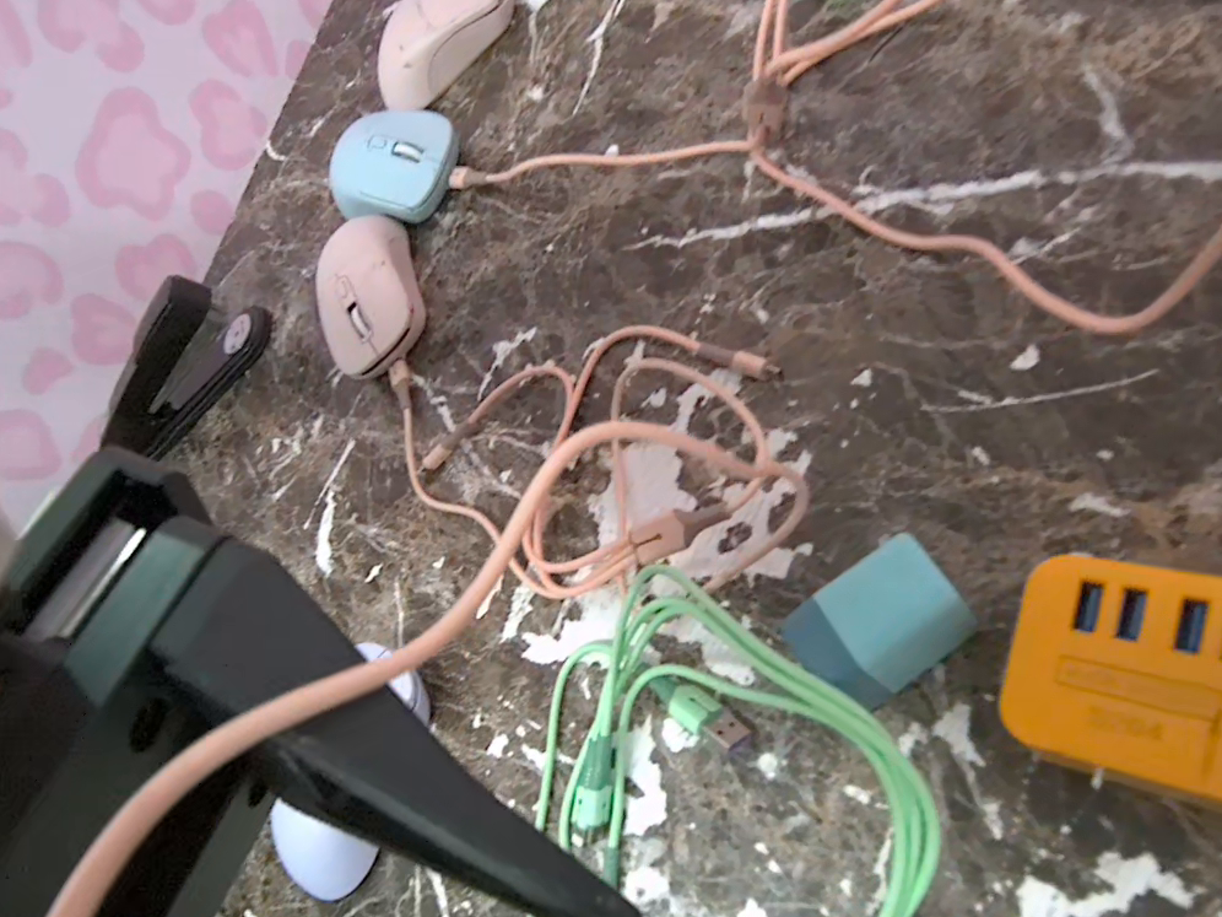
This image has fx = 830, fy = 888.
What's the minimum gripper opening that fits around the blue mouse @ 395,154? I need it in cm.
5.9 cm wide.

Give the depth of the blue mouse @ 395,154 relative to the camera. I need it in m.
Around 0.475 m.

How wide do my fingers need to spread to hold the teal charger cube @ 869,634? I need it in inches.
I'd put it at 1.7 in.

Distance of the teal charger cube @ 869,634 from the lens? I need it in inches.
That's 9.2 in.

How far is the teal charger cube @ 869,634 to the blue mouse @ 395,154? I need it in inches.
The distance is about 15.1 in.

